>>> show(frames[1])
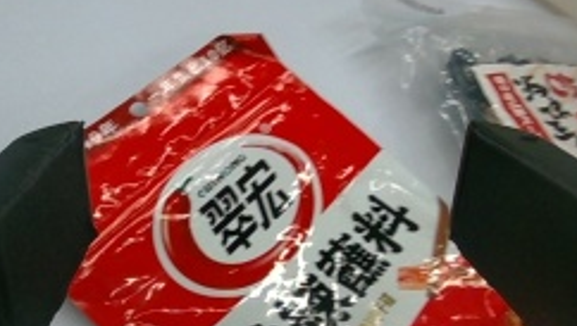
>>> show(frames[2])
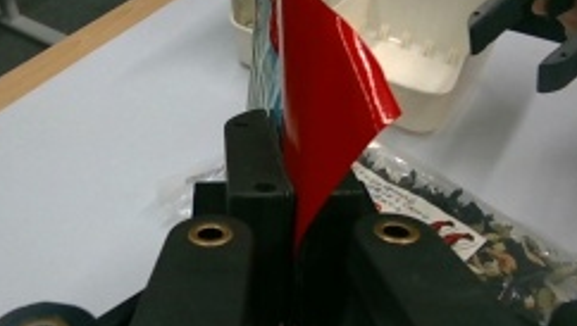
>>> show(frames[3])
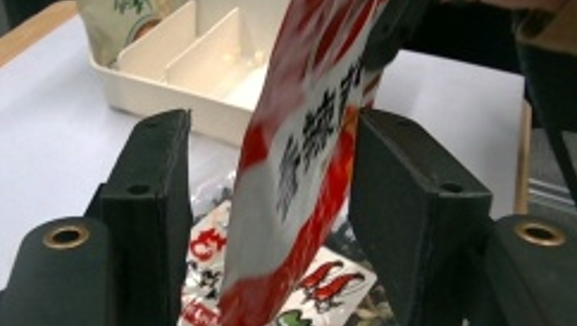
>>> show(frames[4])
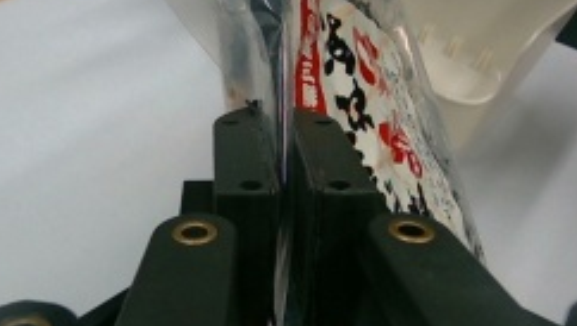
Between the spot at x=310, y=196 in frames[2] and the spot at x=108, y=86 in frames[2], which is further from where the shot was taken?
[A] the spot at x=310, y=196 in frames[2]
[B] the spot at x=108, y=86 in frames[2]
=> B
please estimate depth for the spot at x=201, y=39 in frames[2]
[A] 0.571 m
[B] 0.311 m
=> A
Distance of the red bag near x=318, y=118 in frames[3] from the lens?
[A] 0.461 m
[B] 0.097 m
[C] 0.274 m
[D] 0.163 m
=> D
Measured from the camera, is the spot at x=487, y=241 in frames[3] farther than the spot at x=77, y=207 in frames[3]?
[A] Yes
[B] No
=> B
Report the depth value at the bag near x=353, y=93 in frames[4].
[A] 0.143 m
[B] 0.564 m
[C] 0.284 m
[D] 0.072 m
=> A
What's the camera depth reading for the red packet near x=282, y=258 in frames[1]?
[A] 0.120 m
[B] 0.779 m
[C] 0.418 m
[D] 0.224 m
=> D
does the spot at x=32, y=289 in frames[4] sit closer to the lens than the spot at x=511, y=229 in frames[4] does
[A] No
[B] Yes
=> B
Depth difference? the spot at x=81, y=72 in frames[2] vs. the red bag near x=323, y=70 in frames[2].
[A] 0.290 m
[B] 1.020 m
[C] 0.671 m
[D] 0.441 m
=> D
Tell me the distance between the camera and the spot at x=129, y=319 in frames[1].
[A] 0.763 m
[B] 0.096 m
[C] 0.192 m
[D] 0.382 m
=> C
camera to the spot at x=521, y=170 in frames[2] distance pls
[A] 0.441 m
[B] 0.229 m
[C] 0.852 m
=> A
